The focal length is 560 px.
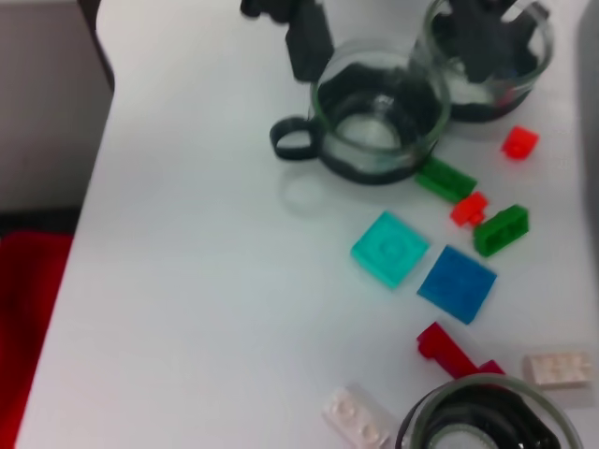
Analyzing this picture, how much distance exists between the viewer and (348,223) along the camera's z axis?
0.327m

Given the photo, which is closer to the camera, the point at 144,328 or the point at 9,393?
the point at 144,328

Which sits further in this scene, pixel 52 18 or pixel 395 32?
pixel 52 18

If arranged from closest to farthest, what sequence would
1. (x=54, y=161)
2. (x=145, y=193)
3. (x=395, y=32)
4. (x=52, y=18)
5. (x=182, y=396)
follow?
(x=182, y=396) → (x=145, y=193) → (x=395, y=32) → (x=52, y=18) → (x=54, y=161)

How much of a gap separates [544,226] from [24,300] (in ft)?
2.135

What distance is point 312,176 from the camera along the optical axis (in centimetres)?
33.9

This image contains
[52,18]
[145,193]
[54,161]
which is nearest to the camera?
[145,193]

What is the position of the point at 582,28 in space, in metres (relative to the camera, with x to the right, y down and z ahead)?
(0.174, -0.126, 0.360)

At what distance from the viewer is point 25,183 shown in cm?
93.0

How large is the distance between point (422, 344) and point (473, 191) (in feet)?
0.343

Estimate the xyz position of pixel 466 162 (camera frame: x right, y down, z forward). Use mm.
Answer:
(99, -40, 350)

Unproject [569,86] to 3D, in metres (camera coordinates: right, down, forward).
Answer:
(0.173, -0.093, 0.375)

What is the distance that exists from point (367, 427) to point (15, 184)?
0.839m

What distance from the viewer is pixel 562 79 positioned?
379 mm

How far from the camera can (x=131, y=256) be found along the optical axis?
30.9 centimetres

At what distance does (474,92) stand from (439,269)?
10.5 centimetres

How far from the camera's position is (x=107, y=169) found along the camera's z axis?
0.333 meters

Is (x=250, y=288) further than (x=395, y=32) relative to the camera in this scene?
No

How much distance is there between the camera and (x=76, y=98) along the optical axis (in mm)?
773

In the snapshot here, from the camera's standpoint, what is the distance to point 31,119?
0.788 metres

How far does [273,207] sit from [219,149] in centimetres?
5.2

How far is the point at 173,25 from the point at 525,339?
0.295m

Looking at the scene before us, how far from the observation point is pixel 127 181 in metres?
0.330
